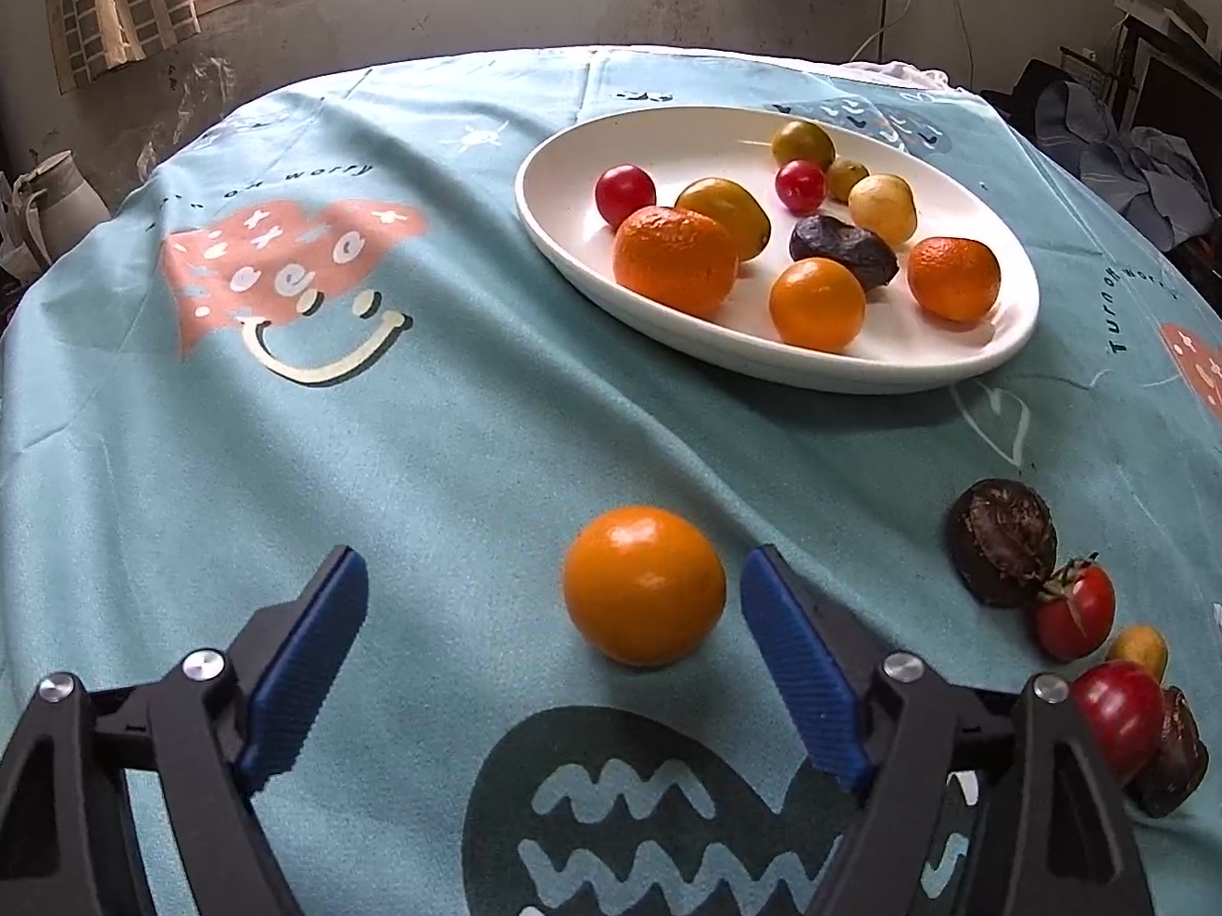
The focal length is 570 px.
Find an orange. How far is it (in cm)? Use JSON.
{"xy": [643, 585], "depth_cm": 11.5}
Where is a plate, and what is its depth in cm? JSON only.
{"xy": [892, 344], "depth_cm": 20.0}
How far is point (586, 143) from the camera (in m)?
0.30
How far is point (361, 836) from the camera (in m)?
0.10
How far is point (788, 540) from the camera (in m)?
0.15
